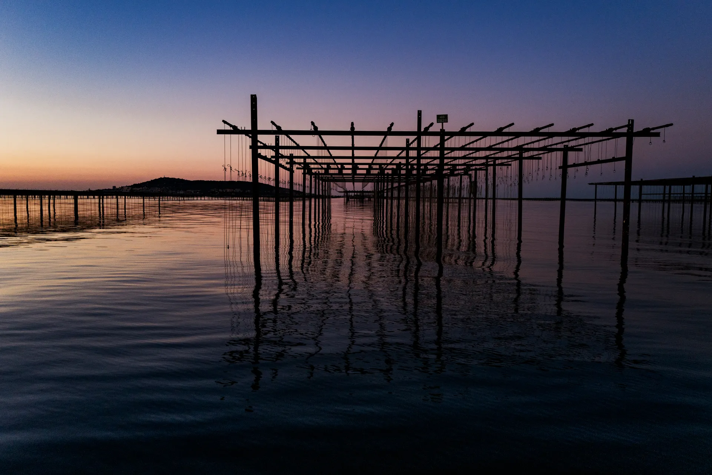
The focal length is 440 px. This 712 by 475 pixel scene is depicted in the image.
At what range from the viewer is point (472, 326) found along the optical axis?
22.5 ft

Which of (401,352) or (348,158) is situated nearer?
(401,352)

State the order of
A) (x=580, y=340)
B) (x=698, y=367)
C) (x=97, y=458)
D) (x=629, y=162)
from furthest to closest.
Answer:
(x=629, y=162)
(x=580, y=340)
(x=698, y=367)
(x=97, y=458)

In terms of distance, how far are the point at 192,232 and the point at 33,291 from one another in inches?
657

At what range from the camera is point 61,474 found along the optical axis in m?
3.16

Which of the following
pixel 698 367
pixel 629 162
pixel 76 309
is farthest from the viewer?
pixel 629 162

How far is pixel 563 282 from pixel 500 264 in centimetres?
282

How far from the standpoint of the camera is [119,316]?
24.7 ft

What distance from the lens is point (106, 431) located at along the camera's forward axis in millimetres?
3711

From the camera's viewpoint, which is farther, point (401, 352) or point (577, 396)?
point (401, 352)

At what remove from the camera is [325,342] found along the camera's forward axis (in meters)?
6.04

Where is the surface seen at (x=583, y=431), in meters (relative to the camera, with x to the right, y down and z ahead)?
(1.97, 1.67, 3.79)

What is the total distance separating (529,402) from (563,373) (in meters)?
0.97

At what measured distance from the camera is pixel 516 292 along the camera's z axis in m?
9.59

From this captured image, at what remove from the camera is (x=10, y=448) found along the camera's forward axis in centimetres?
344

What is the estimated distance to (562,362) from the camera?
5355mm

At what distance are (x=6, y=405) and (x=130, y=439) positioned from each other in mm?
1546

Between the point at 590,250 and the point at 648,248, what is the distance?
3.23 meters

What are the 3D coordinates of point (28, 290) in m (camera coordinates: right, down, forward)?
(-7.21, 1.17, 9.67)

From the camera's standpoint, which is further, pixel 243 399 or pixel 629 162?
pixel 629 162

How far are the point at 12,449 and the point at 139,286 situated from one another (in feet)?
23.5

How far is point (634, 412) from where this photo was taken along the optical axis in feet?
13.5

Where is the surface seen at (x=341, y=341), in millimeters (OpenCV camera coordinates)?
(-197, 1441, 6074)
